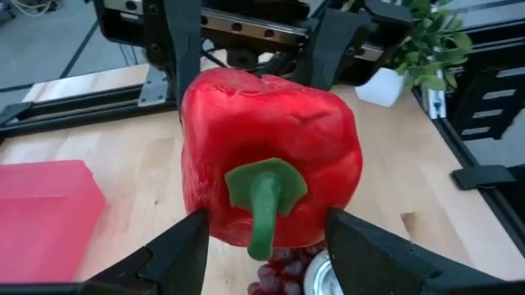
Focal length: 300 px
Work out how far the pepper is from the camera's viewpoint. (in cm) Number only.
10
Lining up with the pepper — what's the left/right and up/down move for the gripper in cm? Number only. Use signs: + is right and down.
0, -2
